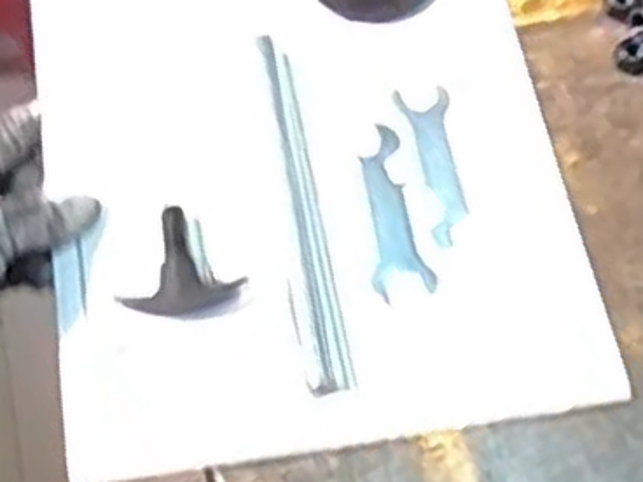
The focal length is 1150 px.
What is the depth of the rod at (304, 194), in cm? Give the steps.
Edge pixels: (260, 37), (334, 394)
Real size parallel to the image plane ≈ 15.7 cm
Size in pixels = √((334 − 260)² + (394 − 37)²) = 365 px
Depth = focal length × real size ÷ size in pixels = 1150 × 15.7 ÷ 365 = 49.5 cm
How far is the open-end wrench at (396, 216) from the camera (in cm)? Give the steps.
Edge pixels: (383, 125), (429, 293)
Real size parallel to the image plane ≈ 7.6 cm
Size in pixels = √((429 − 383)² + (293 − 125)²) = 174 px
Depth = focal length × real size ÷ size in pixels = 1150 × 7.6 ÷ 174 = 50.2 cm
